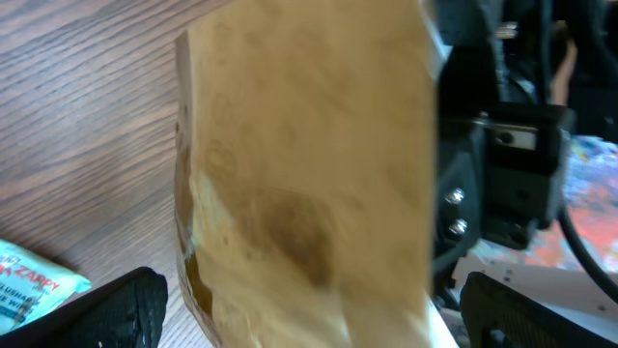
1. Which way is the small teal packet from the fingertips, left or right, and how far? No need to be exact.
left: 21 cm
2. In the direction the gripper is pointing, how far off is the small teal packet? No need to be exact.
~11 cm
